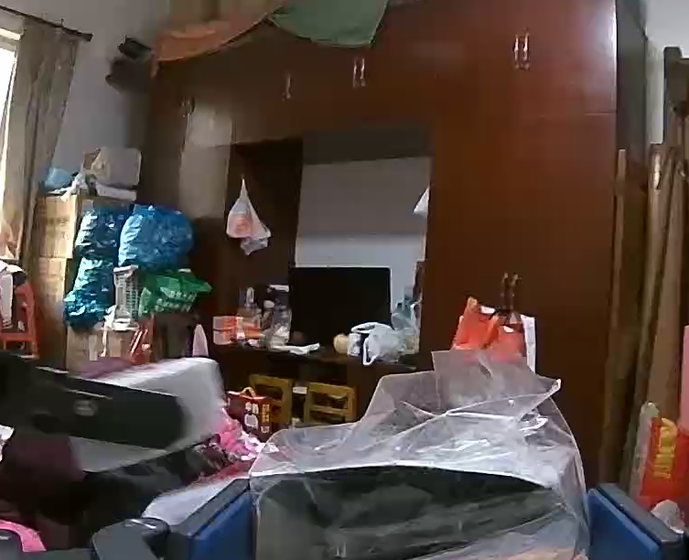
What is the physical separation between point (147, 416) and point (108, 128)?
4177 millimetres

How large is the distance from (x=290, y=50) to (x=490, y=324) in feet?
5.636

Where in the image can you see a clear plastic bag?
(425, 479)

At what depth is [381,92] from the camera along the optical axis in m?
2.927

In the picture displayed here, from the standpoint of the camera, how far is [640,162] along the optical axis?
254.7cm

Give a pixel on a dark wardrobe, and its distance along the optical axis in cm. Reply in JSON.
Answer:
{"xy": [509, 177], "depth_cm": 255.3}

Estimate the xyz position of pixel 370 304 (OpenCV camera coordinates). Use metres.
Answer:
(0.118, 0.111, 3.164)

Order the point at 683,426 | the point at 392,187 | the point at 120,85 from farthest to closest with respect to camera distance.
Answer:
the point at 120,85, the point at 392,187, the point at 683,426

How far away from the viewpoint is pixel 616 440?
234.8 centimetres

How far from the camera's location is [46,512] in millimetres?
1194

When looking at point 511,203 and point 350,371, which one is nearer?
point 511,203

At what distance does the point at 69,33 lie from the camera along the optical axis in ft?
12.383

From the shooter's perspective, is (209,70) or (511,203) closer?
(511,203)

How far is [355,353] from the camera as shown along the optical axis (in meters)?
2.944

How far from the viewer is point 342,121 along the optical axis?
9.988ft

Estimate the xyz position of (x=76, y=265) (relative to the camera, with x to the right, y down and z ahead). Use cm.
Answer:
(-144.0, -9.3, 346.7)

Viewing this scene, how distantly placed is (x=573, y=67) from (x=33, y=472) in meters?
2.251

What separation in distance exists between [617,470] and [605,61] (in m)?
1.553

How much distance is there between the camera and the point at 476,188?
263.4cm
